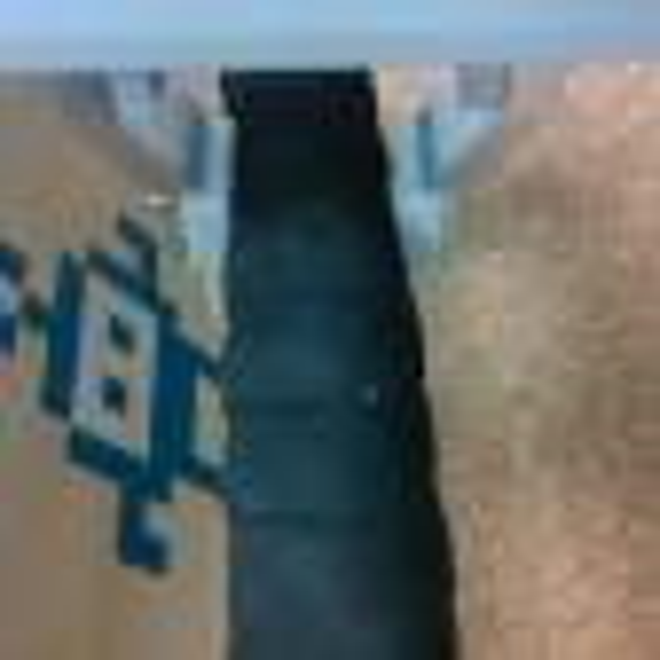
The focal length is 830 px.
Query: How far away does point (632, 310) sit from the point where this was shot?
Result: 0.267 m
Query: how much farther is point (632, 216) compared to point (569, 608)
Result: 0.046 m
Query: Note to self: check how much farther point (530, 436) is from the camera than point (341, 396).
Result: 0.138 m
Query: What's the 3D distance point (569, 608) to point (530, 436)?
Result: 0.053 m
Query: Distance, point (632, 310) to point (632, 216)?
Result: 0.035 m
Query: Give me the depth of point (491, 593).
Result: 0.247 m
